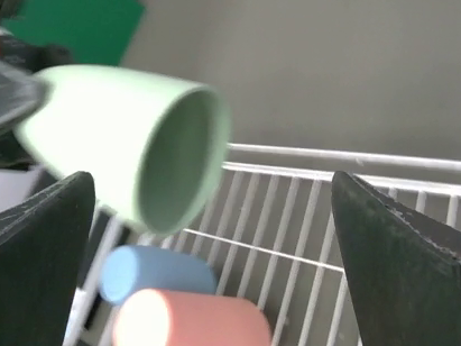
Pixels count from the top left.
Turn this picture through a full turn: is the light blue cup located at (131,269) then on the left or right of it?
Left
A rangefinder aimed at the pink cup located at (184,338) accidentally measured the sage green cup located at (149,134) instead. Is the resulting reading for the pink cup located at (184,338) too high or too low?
Too low
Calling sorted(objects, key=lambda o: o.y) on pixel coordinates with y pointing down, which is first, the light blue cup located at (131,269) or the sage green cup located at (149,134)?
The sage green cup
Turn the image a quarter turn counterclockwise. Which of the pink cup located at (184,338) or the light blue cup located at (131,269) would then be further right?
The pink cup
